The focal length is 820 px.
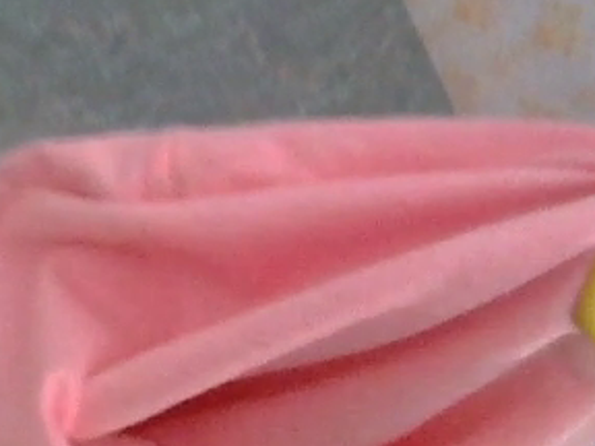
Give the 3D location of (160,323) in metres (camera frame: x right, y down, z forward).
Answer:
(-0.027, 0.020, 0.157)

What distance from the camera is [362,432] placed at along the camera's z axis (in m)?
0.145

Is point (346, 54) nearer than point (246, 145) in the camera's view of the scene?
No

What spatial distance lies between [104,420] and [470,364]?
6.6cm

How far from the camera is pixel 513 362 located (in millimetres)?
135

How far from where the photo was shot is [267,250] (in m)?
0.148

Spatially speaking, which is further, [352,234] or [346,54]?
[346,54]

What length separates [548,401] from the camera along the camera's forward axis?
5.41 inches

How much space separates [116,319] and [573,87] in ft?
2.264

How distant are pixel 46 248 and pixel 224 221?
0.042 meters

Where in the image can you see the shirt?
(220, 331)

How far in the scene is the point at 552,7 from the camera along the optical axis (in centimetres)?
76.8

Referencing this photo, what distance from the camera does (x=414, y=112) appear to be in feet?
2.446

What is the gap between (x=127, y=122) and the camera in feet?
1.754

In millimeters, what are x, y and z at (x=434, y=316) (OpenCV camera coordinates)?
(22, 15, 130)

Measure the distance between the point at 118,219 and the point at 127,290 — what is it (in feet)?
0.047

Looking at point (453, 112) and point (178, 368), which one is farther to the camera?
point (453, 112)

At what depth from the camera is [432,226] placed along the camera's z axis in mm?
138
